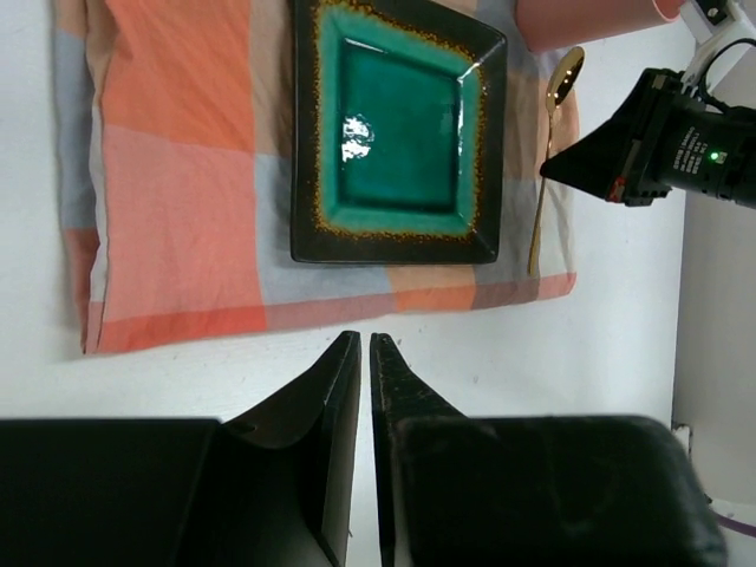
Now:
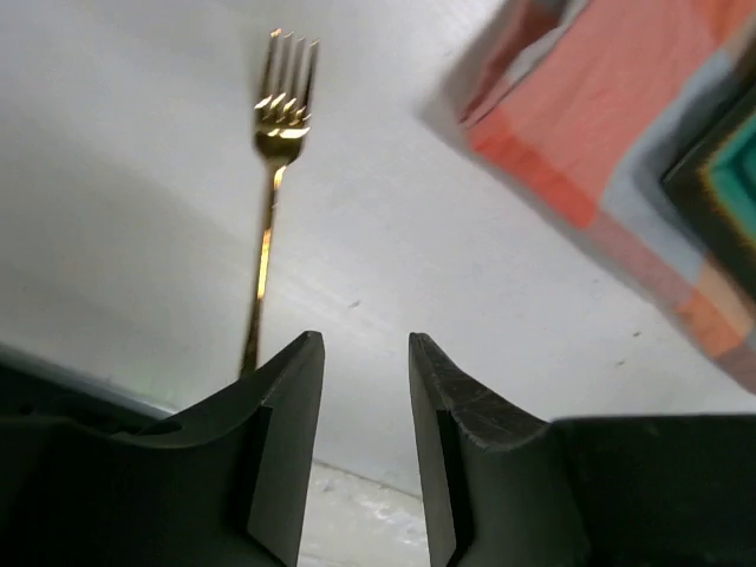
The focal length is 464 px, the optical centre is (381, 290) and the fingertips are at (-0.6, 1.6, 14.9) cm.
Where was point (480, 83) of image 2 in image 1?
[79, 314]
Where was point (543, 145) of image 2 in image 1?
[183, 302]
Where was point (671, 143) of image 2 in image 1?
[283, 223]
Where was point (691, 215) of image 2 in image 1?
[341, 256]
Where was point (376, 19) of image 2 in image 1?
out of view
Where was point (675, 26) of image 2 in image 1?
[208, 165]
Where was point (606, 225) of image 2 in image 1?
[281, 311]
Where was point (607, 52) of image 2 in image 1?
[170, 217]
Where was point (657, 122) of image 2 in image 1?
[259, 221]
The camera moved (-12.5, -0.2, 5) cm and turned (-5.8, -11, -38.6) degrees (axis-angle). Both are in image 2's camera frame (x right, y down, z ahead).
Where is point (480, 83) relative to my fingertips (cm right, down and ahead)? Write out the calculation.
Match in image 1: (79, 314)
Lens distortion: small
With the camera's turn undone = (79, 314) rotated by (5.8, 11, 38.6) degrees = (243, 118)
Disparity in x = 243 - 480 = -237 px
Pixels from centre = 243 - 381 = -138 px
Depth = (focal length * move right - pixels from centre * move ahead) / disparity = (464 * (-12.5) - (-138) * 5) / (-237) = (-5800 - (-690)) / (-237) = -5110 / (-237) = 21.6 cm
Right of the camera = (x - centre x) * depth / focal length = (480 - 381) * 21.6 / 464 = 4.6 cm
Down from the camera = (y - centre y) * depth / focal length = (83 - 290) * 21.6 / 464 = -9.6 cm
Offset = (right, down, depth) - fingertips = (4.6, -9.6, 21.6) - (-0.6, 1.6, 14.9) = (5.2, -11.2, 6.7) cm
Between the fingers? no
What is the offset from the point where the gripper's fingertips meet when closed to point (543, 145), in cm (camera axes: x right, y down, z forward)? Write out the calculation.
Match in image 1: (183, 302)
Lens distortion: small
With the camera's turn undone = (183, 302) rotated by (5.8, 11, 38.6) degrees = (322, 166)
Disparity in x = 322 - 543 = -221 px
Pixels from centre = 322 - 381 = -59 px
Depth = (focal length * move right - pixels from centre * move ahead) / disparity = (464 * (-12.5) - (-59) * 5) / (-221) = (-5800 - (-295)) / (-221) = -5505 / (-221) = 24.9 cm
Right of the camera = (x - centre x) * depth / focal length = (543 - 381) * 24.9 / 464 = 8.7 cm
Down from the camera = (y - centre y) * depth / focal length = (145 - 290) * 24.9 / 464 = -7.8 cm
Offset = (right, down, depth) - fingertips = (8.7, -7.8, 24.9) - (-0.6, 1.6, 14.9) = (9.3, -9.4, 10.0) cm
Between the fingers? no
